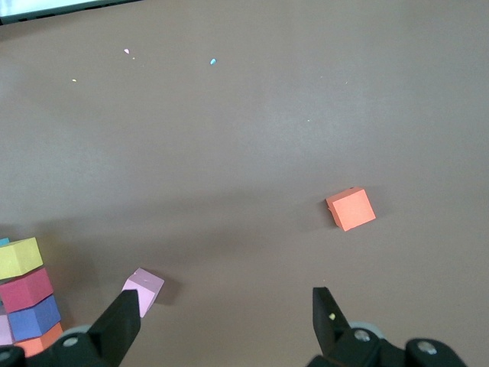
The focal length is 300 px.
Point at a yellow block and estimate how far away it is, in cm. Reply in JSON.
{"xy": [21, 258], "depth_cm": 59.1}
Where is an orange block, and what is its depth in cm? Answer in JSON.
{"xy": [350, 208], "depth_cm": 53.5}
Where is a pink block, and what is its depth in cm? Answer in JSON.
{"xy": [147, 283], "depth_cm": 59.2}
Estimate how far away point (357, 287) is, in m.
0.61
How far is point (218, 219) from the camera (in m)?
0.61
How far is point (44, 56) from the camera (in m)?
0.60
